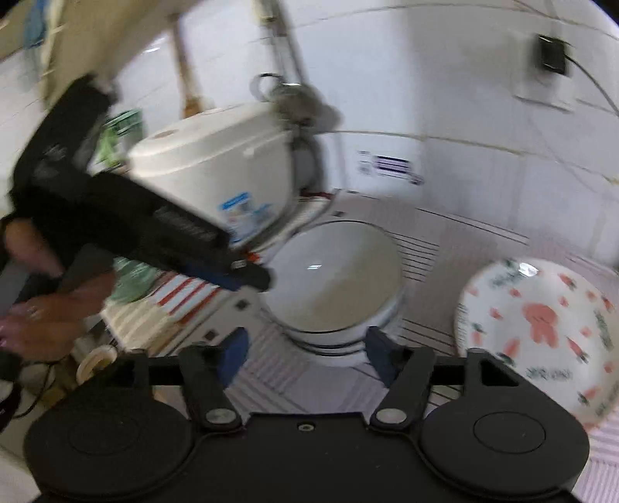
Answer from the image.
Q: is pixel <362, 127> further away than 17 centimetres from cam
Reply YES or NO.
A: YES.
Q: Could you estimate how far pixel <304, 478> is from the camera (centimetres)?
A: 3.9 centimetres.
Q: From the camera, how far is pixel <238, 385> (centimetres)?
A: 24.3 centimetres.
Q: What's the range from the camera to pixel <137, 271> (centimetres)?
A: 36.1 centimetres.
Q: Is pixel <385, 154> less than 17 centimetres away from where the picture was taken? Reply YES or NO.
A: NO.
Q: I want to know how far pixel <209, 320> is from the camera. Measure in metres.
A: 0.319 metres.
